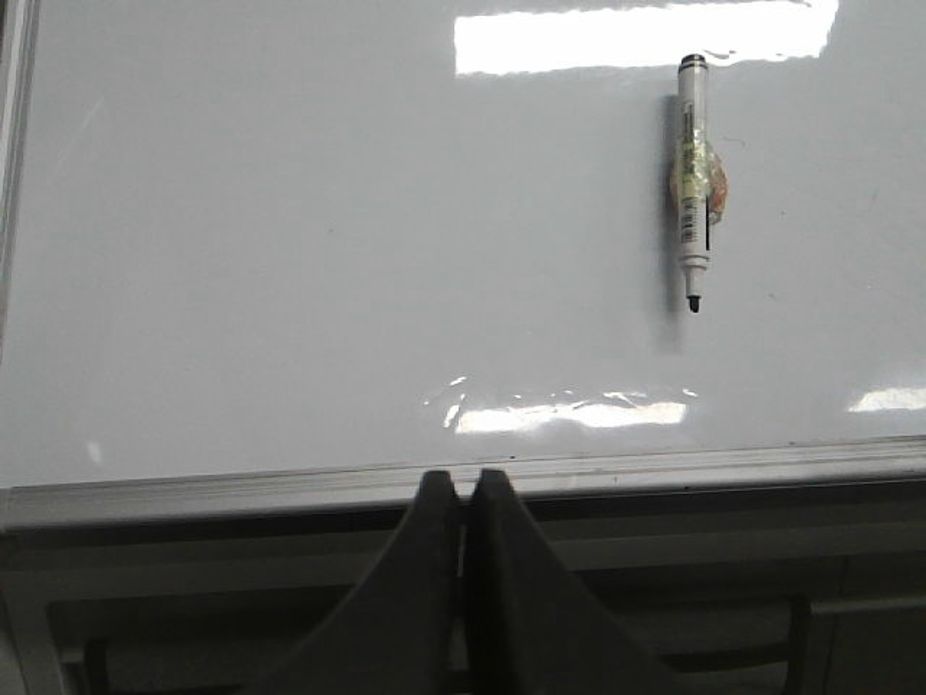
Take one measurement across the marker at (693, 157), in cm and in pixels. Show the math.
True span ≈ 13.4 cm
Opposite edges: (693, 55), (693, 310)
Span in the image = 310 − 55 = 255 px
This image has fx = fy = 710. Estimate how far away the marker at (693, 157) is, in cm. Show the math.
Distance from the camera = focal length × true span ÷ span in the image = 710 × 13.4 ÷ 255 = 37.3 cm
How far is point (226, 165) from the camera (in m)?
0.365
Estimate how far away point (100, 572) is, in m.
0.354
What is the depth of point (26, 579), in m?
0.354
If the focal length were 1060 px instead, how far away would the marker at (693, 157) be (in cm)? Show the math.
Distance from the camera = focal length × true span ÷ span in the image = 1060 × 13.4 ÷ 255 = 55.7 cm
